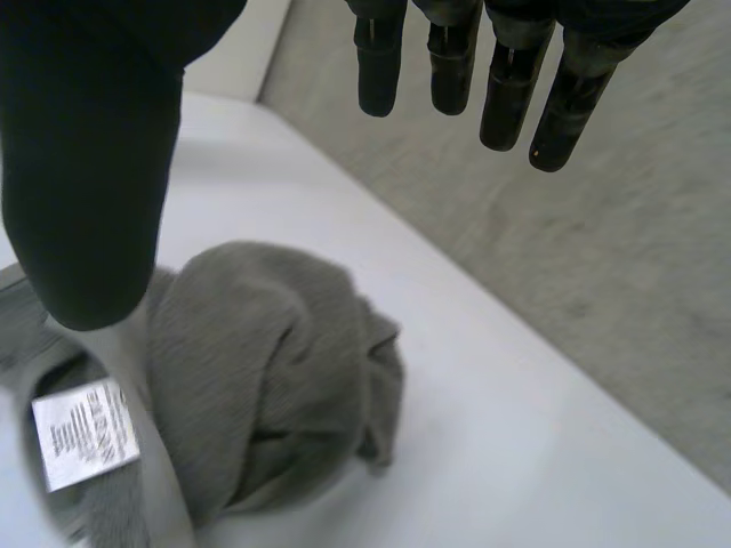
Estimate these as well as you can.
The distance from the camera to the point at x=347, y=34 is 85 cm.
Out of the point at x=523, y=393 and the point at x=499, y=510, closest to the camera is the point at x=499, y=510.
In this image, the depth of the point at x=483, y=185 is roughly 73 cm.
